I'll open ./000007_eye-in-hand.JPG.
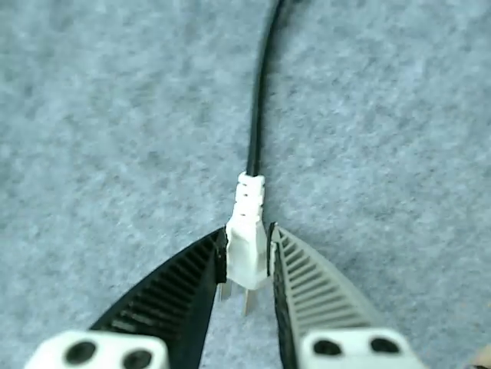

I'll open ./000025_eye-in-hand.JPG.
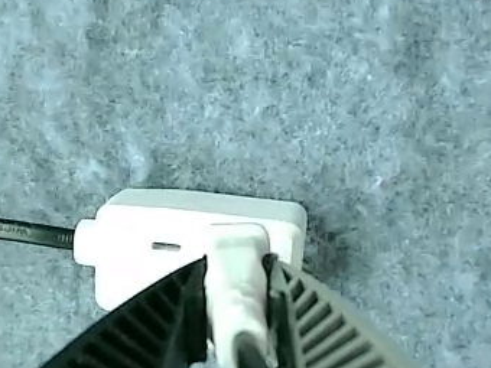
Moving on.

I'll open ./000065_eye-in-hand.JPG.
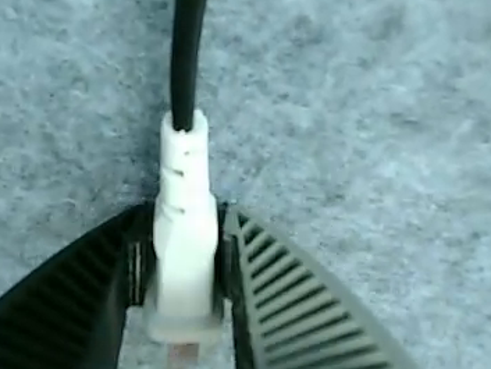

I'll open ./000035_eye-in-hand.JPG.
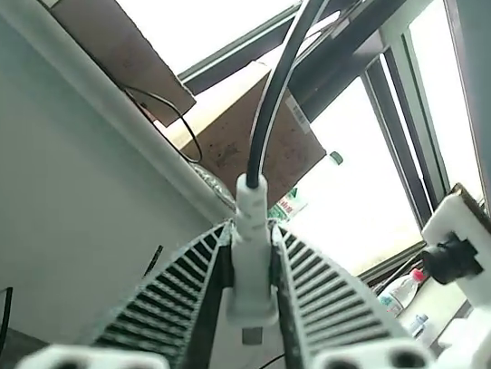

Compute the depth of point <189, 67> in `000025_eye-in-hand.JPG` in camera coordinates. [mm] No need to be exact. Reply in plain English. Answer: Around 153 mm.
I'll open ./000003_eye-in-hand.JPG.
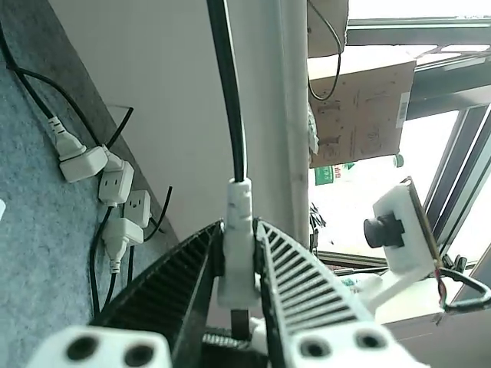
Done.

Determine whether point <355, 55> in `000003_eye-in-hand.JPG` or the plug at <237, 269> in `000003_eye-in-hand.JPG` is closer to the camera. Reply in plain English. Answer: The plug at <237, 269> in `000003_eye-in-hand.JPG` is nearer.
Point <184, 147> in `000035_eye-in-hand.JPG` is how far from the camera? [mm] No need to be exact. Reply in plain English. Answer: I'd say 520 mm.
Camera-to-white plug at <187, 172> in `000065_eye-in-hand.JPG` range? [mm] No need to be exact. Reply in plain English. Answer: It's roughly 103 mm from the lens.
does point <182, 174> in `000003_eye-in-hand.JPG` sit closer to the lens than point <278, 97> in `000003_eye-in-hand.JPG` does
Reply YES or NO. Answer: NO
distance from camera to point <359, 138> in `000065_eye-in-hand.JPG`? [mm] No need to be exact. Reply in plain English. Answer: 107 mm or so.
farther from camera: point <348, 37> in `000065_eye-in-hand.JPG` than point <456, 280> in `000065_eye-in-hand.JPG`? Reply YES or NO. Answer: NO
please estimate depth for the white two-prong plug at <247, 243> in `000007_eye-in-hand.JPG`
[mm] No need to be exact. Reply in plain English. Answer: 124 mm from the camera.
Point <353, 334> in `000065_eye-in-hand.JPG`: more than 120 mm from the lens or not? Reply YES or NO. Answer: NO
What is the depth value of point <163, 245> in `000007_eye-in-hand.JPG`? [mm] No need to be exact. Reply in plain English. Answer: I'd estimate 136 mm.
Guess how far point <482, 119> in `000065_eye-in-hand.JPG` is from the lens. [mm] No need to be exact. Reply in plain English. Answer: It's roughly 103 mm from the lens.
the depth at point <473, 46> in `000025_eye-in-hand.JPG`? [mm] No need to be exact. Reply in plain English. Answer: Roughly 141 mm from the viewpoint.
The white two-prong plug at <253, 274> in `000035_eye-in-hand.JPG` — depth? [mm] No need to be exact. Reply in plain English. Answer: Maybe 123 mm.
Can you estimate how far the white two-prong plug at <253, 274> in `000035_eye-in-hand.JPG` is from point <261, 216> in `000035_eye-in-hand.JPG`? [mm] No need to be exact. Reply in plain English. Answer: It comes to 18 mm.
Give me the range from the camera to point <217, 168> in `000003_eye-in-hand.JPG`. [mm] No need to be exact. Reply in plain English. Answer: Close to 556 mm.
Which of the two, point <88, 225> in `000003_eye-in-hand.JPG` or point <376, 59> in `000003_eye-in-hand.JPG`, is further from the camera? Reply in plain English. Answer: It's point <376, 59> in `000003_eye-in-hand.JPG`.
